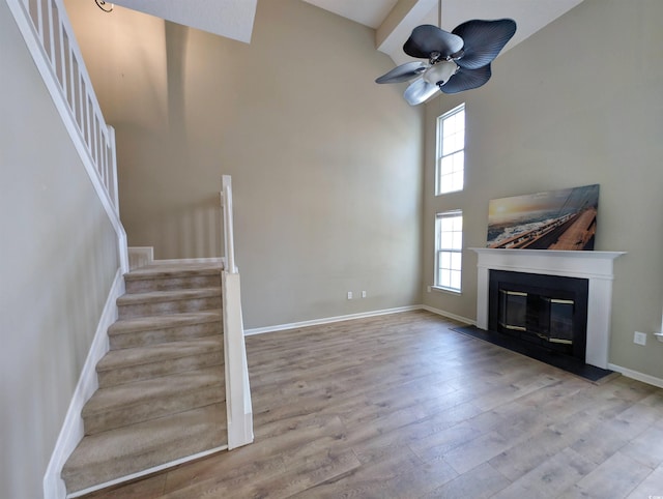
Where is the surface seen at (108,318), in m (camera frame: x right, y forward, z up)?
(-1.82, 1.97, -0.56)

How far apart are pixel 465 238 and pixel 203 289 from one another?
12.9 ft

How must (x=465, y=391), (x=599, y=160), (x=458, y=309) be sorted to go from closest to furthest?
(x=465, y=391) → (x=599, y=160) → (x=458, y=309)

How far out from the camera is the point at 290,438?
5.52ft

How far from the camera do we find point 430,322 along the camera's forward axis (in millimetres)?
4062

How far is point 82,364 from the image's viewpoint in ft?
5.30

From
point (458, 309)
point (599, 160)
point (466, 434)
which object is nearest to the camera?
point (466, 434)

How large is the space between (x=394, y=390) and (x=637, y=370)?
2.44 meters

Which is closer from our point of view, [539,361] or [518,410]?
[518,410]

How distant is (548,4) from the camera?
9.24ft

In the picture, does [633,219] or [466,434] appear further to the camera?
[633,219]

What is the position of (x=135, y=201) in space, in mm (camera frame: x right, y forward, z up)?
(-2472, 3049, 607)

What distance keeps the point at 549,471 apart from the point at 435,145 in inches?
179

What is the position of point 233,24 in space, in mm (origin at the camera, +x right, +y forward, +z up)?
(-1042, 2578, 2399)

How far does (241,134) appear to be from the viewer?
3.45 meters

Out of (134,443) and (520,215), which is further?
(520,215)

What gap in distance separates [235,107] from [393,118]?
271 cm

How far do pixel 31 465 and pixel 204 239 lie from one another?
255 cm

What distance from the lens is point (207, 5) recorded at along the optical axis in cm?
233

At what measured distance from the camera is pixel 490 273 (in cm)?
363

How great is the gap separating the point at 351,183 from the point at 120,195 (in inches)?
127

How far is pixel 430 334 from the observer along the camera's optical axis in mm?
3531

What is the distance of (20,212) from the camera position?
116 cm
